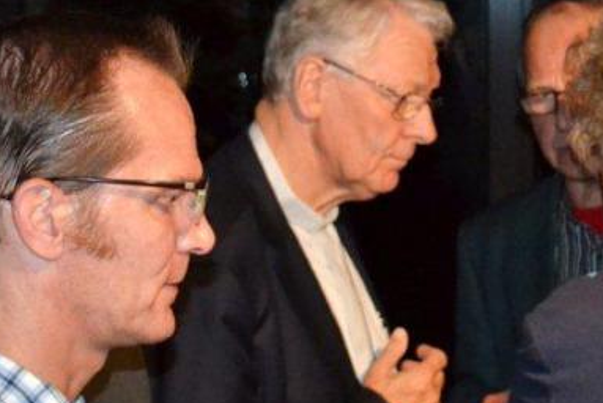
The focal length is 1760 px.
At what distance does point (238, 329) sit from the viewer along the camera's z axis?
91.4 inches

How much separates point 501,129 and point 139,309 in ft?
8.55

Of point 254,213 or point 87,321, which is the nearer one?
point 87,321

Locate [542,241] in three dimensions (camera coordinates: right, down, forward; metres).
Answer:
(0.41, 0.07, 3.00)

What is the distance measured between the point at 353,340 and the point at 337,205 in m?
0.21

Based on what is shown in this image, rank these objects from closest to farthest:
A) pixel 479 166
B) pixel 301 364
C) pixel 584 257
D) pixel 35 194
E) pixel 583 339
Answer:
pixel 35 194 → pixel 583 339 → pixel 301 364 → pixel 584 257 → pixel 479 166

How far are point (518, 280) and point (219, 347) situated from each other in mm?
864

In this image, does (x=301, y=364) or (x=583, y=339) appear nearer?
(x=583, y=339)

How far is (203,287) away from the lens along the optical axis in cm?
232

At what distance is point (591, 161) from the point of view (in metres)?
2.11

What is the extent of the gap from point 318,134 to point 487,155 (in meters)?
1.64

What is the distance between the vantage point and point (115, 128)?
1534 mm

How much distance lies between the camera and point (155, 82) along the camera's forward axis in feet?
5.19

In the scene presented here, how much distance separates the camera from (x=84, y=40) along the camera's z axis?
1568 millimetres

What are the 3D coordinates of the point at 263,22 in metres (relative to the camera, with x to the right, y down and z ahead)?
(-0.09, -0.43, 4.23)

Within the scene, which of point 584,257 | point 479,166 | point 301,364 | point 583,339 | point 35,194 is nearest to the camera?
point 35,194

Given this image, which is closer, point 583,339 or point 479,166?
point 583,339

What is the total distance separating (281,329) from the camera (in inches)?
93.6

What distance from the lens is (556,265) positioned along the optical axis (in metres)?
2.98

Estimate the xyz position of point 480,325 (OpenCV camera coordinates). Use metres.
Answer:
(0.31, 0.21, 3.03)

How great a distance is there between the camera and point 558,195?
3.02m

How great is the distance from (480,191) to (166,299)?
2.70 m

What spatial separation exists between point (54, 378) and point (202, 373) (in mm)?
731
